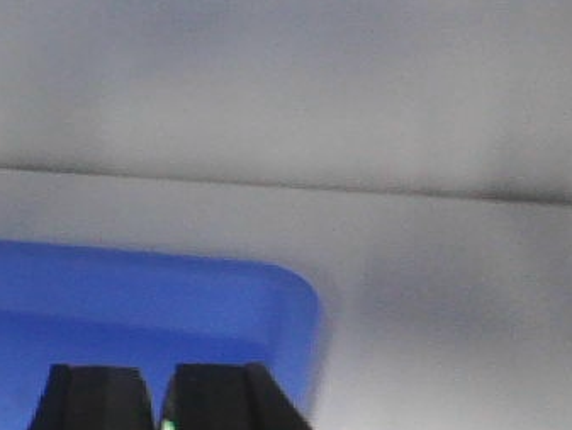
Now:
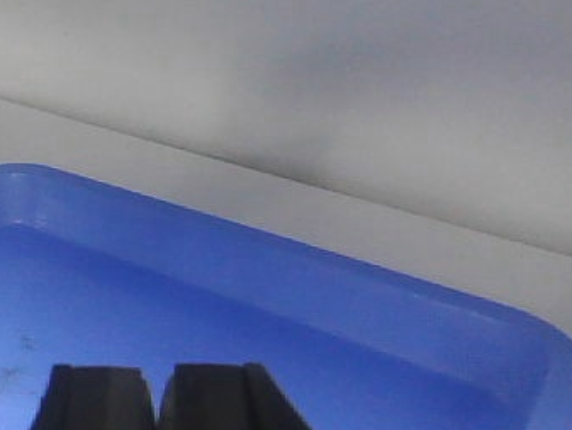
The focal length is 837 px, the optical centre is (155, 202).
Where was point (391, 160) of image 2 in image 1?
[156, 138]
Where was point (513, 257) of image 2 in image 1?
[273, 204]
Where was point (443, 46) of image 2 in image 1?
[172, 29]
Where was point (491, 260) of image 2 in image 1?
[255, 212]
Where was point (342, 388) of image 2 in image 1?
hidden
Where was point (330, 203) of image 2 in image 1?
[112, 189]
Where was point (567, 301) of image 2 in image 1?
[319, 235]
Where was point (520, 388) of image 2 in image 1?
[277, 332]
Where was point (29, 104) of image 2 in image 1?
out of view
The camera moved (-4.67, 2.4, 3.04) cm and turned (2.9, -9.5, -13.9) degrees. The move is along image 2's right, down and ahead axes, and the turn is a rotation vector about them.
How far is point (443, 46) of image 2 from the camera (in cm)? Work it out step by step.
In image 1: (172, 29)
Lens distortion: small
With the camera's turn undone = (172, 29) rotated by (-2.9, 9.5, 13.9) degrees = (347, 95)
Shift in x = 347 − 443 = -96 px
Pixels from centre = 347 − 155 = 192 px
Depth = (focal length × move right − pixels from centre × move ahead) / shift = (837 × (-4.67) − 192 × 3.04) / (-96) = (-3908.79 − 583.68) / (-96) = -4492.47 / (-96) = 46.8 cm
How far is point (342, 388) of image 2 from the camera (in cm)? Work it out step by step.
In image 1: hidden, so can't triangulate
Estimated depth ≈ 35.1 cm
